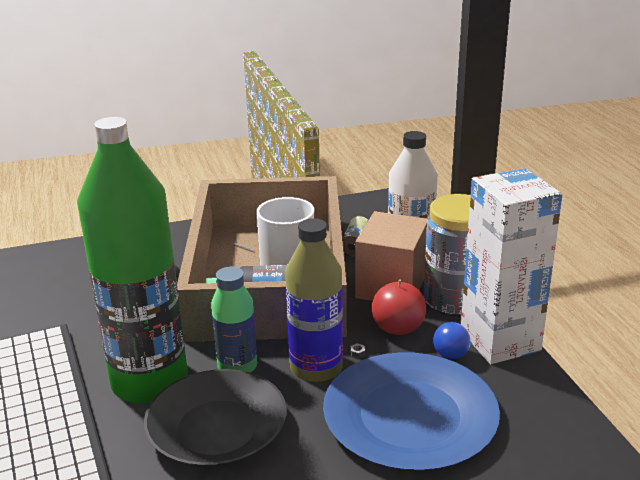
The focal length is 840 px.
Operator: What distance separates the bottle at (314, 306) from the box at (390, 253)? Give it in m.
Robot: 0.182 m
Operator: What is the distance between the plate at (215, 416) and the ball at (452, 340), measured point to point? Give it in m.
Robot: 0.279 m
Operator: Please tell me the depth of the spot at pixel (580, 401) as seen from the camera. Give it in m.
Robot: 0.912 m
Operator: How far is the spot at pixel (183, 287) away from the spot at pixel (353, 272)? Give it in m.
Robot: 0.264 m
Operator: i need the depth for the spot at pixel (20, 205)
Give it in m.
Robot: 3.215 m
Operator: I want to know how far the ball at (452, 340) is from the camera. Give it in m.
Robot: 0.955 m
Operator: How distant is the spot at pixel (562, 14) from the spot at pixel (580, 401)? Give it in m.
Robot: 3.245 m
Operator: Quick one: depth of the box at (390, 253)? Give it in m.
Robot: 1.046 m
